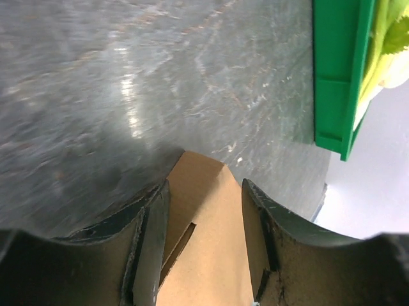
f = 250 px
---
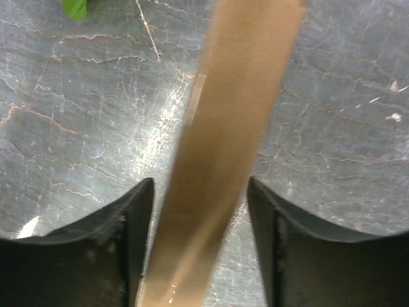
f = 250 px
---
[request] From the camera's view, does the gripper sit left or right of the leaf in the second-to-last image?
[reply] Left
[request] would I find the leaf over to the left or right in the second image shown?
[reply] Left
